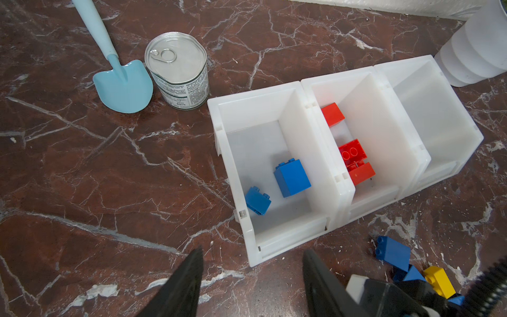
Counting the yellow lego located at (435, 275) and the red lego located at (331, 112), how many lie further right in the image than the red lego located at (331, 112): none or one?
one
Where should a robot be, right or left of the red lego located at (331, 112), to pull it away from the side edge of the picture it's nearest?
left
